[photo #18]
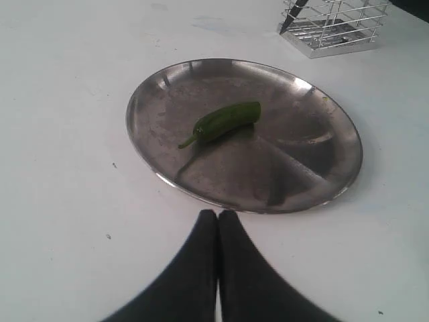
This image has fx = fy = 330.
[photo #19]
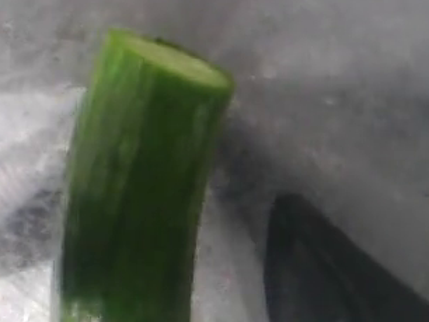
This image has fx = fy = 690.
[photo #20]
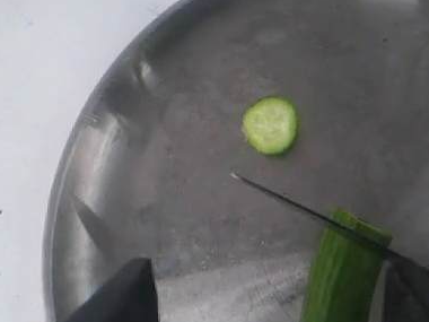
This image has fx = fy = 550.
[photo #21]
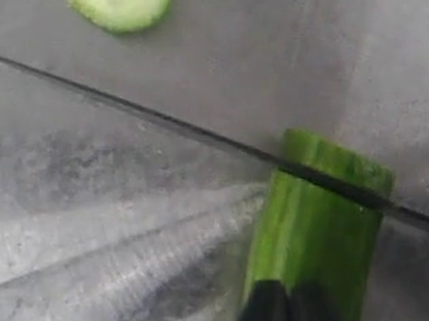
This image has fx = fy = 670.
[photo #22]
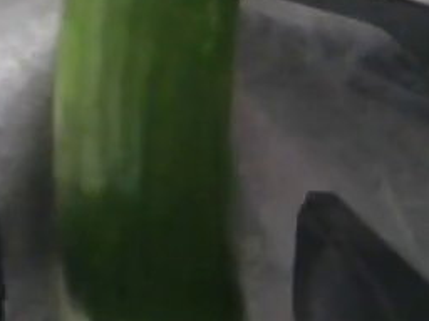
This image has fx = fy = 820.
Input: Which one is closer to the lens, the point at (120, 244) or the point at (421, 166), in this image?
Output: The closer one is the point at (120, 244).
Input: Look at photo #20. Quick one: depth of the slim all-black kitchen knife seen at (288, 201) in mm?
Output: Its depth is about 231 millimetres.
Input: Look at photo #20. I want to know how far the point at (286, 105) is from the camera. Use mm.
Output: It's 234 millimetres away.
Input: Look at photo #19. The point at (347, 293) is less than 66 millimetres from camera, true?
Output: no
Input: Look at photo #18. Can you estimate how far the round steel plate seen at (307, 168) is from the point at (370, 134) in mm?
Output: Estimated: 119 millimetres.
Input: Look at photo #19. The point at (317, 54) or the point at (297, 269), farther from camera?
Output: The point at (317, 54) sits farther back.
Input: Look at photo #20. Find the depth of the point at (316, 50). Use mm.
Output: Looks like 245 millimetres.
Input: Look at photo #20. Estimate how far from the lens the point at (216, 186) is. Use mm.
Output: It's about 235 millimetres away.
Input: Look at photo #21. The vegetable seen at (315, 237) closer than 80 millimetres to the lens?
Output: no
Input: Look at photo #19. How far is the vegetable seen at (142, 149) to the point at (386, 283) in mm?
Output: Straight line: 41 millimetres.
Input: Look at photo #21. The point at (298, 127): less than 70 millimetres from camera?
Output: no
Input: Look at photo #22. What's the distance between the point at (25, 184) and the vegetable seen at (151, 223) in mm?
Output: approx 26 millimetres
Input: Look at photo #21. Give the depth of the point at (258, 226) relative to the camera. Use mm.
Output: About 142 millimetres from the camera.
